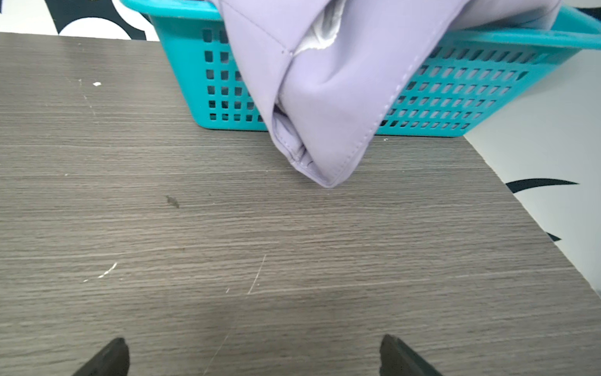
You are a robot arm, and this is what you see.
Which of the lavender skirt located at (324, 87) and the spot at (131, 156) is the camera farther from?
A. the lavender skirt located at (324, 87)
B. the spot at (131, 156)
B. the spot at (131, 156)
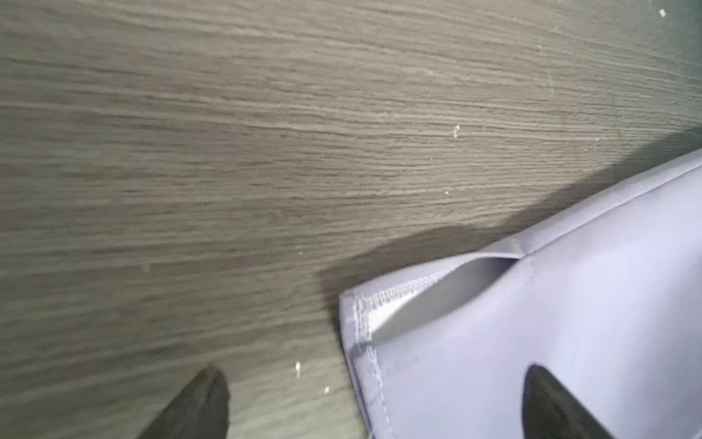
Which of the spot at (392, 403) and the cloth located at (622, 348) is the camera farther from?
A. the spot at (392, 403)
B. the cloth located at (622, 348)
B. the cloth located at (622, 348)
